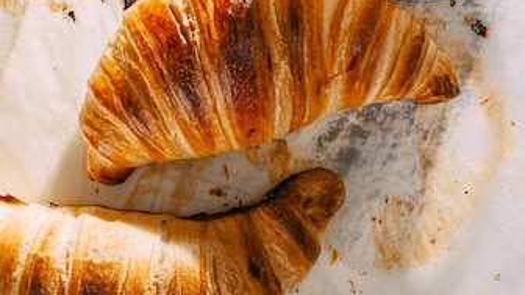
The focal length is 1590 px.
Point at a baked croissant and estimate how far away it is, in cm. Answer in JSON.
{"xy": [249, 61], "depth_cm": 54.2}
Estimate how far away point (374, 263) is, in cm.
57.8
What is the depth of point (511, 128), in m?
0.581
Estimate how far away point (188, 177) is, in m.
0.578
